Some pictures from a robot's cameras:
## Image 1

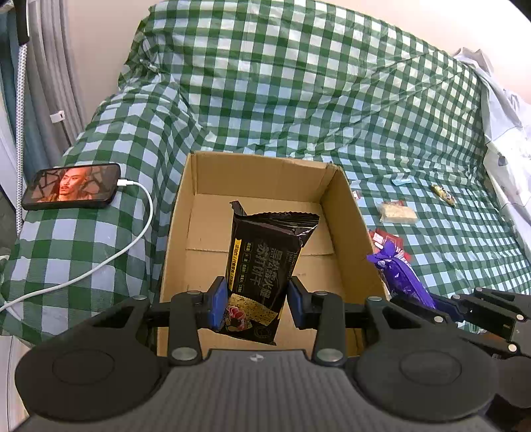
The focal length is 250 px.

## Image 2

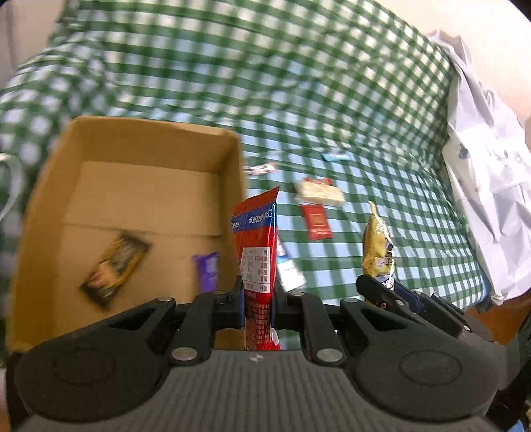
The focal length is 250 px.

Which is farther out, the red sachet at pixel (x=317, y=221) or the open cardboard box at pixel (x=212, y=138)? The red sachet
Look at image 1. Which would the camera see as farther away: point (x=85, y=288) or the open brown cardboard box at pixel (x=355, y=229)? The open brown cardboard box at pixel (x=355, y=229)
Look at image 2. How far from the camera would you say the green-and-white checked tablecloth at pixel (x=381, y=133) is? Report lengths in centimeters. Around 72.2 cm
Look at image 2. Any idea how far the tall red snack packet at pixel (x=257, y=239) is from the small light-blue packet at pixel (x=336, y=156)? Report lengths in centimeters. Around 57.0 cm
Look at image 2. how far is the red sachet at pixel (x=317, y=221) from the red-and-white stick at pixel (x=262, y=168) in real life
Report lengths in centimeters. Around 15.9 cm
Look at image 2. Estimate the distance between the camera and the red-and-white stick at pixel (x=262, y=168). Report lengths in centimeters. Around 51.7 cm
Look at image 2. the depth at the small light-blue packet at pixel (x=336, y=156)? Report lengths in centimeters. Around 61.9 cm
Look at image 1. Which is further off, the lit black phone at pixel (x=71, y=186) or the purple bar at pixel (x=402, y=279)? The lit black phone
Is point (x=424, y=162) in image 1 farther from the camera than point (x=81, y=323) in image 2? Yes
